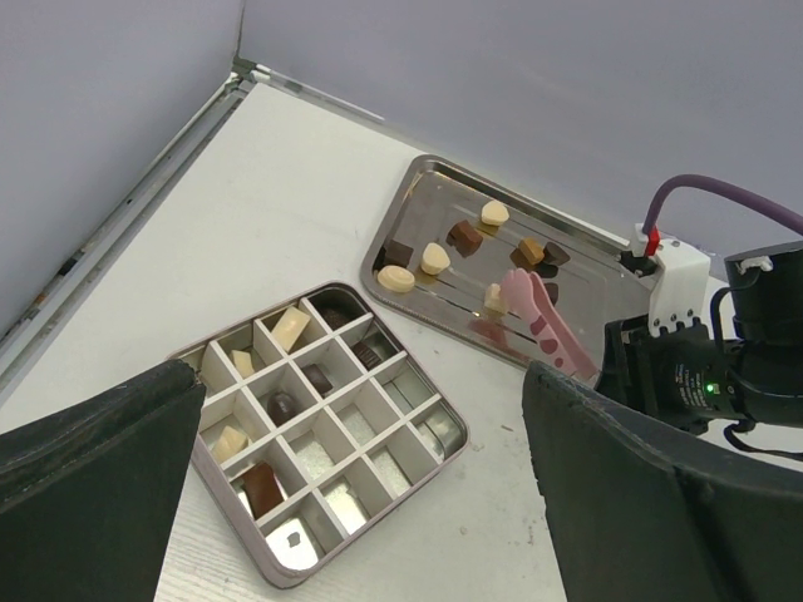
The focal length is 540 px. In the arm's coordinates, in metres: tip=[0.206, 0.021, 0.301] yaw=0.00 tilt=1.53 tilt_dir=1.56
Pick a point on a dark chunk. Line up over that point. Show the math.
Dark chunk: pixel (313, 373)
Going straight down, the gripper lands at: (243, 575)
Gap right in the image: about 0.030 m
Gap up in the image: about 0.149 m
Image right, in the arm's axes = (cos(yaw), sin(yaw)) = (cos(0.00), sin(0.00)) = (1.000, 0.000)
Image up, in the arm's axes = (-sin(yaw), cos(yaw)) = (0.000, 1.000)
Move = gap right * image right + gap up * image up = 0.030 * (1.000, 0.000) + 0.149 * (0.000, 1.000) = (0.030, 0.149) m
Goal = tip + move = (0.206, 0.021) + (0.030, 0.149) = (0.236, 0.170) m
Distance to move = sqrt(0.030^2 + 0.149^2) = 0.152 m
Already lined up (within 0.02 m)? 0.152 >= 0.02, so no
